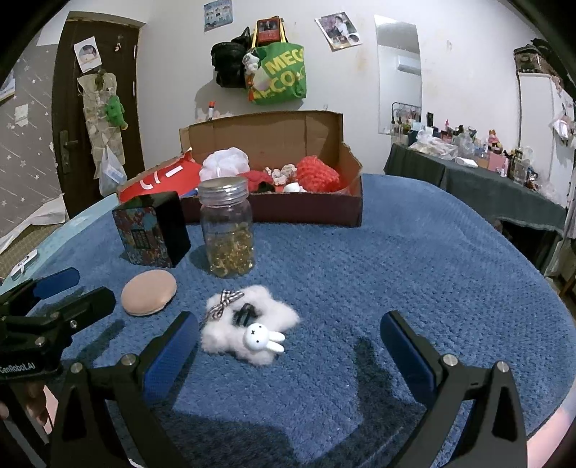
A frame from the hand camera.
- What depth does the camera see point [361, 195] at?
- 0.223 m
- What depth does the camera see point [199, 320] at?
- 0.141 m
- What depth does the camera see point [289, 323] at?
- 0.131 m
